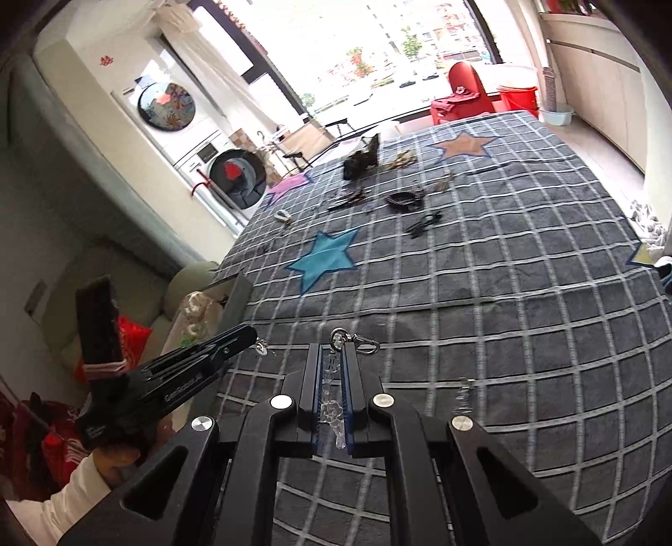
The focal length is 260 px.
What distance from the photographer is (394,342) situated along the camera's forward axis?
23.6cm

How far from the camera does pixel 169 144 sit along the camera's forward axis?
1326 millimetres

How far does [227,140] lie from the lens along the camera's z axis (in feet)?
5.76

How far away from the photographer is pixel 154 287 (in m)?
1.09

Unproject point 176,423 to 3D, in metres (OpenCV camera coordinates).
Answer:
(-0.244, 0.218, 0.318)

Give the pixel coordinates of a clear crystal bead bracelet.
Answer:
[332, 403]

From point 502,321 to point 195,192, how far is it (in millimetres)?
1483

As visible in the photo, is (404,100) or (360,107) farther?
(360,107)

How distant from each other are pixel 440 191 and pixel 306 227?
24.3 centimetres

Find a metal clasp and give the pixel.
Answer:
[357, 340]

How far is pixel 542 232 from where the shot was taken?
205 mm

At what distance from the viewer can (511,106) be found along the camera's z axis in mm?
1065

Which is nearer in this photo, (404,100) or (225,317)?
(225,317)

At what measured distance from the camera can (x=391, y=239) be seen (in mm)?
327

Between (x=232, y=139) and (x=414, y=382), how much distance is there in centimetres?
227.3

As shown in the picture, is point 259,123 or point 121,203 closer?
point 121,203

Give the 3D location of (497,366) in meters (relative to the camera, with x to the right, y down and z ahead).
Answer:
(0.135, 0.064, 0.169)

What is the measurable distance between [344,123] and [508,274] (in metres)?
1.75

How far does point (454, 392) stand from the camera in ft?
0.58
